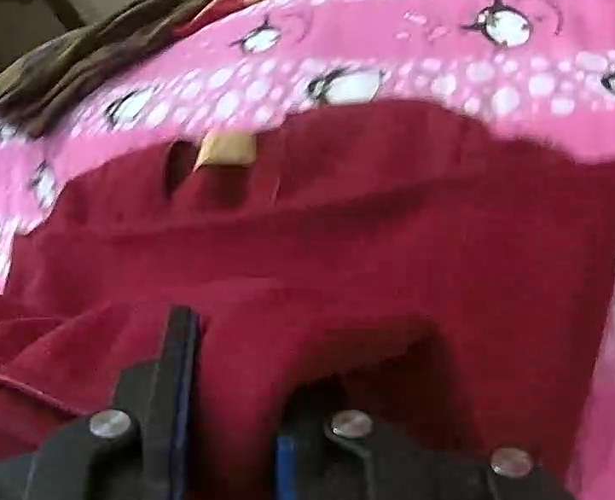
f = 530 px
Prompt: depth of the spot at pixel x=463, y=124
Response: Its depth is about 23.8 cm.

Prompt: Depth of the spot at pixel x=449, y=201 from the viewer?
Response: Roughly 21.8 cm from the viewpoint.

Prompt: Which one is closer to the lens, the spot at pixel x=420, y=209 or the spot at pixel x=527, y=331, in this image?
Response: It's the spot at pixel x=527, y=331.

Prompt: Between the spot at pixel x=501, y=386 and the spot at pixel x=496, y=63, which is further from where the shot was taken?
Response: I think the spot at pixel x=496, y=63.

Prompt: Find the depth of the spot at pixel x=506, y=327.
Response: Close to 18.8 cm.

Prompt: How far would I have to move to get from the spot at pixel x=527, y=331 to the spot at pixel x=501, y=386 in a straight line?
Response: Looks like 2.2 cm.

